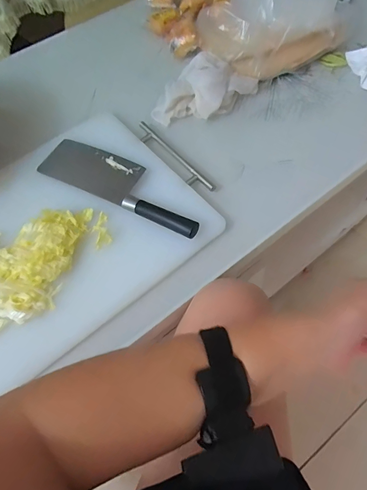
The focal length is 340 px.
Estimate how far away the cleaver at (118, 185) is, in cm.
53.7
